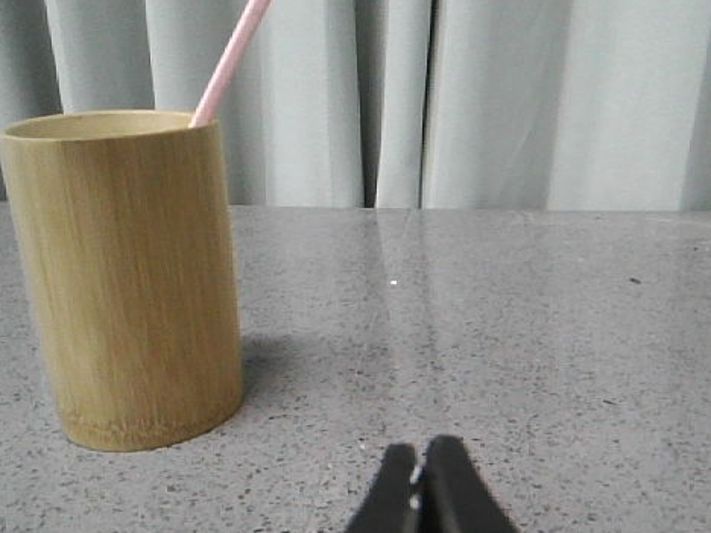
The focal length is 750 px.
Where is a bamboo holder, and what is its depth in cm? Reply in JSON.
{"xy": [128, 277], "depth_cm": 28.2}
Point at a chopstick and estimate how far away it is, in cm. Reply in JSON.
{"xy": [245, 31], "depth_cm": 30.4}
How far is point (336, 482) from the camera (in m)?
0.288
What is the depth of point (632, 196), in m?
0.686
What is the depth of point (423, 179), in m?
0.688
